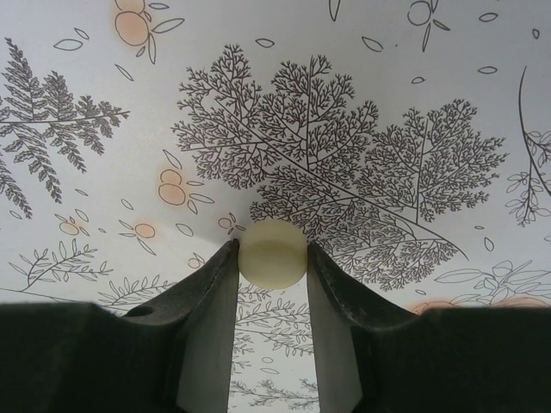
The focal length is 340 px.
Calculate the distance from the spot at x=226, y=49 to the yellowish cap seen at x=273, y=255. Use metres. Roughly is fine.
=> The distance is about 0.08 m.
how far is the spot at x=302, y=383 from the mat seen at x=413, y=52 in real life
Use metres. Roughly is fine.
=> Close to 0.19 m.
Does the gap between the lens and the mat seen at x=413, y=52 exceed 0.2 m? (Y/N)
=> N
Estimate the distance from the camera to the yellowish cap seen at x=273, y=255. Use metres. Roughly is fine.
=> Roughly 0.13 m.
Quick one: depth of the spot at x=269, y=298? Use metres. Roughly is fine.
=> That's 0.17 m.
